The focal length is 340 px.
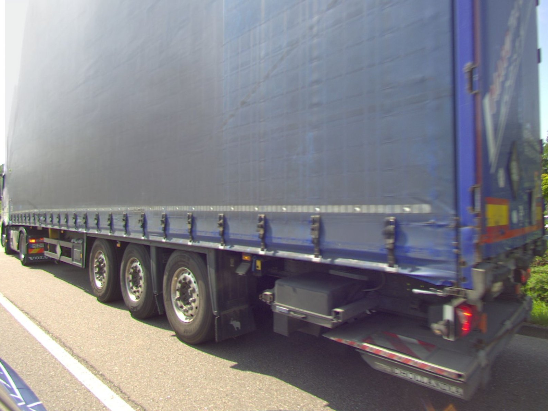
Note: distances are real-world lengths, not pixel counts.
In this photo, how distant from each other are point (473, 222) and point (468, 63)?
800 millimetres

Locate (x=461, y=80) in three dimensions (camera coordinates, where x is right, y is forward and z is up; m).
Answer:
(0.98, 1.78, 0.64)

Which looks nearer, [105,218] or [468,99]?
[468,99]

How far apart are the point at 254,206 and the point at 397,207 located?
127 cm

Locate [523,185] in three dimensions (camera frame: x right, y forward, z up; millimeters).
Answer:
(1171, 1589, 93)

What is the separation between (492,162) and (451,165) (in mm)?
185

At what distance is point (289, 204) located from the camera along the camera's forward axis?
262 cm

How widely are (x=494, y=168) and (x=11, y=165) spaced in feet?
45.8

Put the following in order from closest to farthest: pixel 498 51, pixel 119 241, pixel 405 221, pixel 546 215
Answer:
pixel 546 215, pixel 498 51, pixel 405 221, pixel 119 241

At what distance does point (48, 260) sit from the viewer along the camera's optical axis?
352 inches

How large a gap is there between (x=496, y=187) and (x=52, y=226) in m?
8.16

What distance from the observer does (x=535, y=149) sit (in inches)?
61.7

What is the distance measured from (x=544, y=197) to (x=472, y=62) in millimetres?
739

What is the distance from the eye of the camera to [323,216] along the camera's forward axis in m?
2.39

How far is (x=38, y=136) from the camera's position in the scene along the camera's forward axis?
843cm

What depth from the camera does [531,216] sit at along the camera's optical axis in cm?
156

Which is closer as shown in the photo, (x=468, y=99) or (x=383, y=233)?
(x=468, y=99)

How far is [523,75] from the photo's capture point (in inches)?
62.8

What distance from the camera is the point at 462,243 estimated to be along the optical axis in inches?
70.1

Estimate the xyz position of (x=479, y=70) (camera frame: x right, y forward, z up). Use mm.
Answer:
(1041, 1719, 667)

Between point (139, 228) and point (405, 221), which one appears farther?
point (139, 228)

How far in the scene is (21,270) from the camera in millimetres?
8910

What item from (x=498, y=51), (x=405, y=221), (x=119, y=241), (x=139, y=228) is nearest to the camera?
(x=498, y=51)
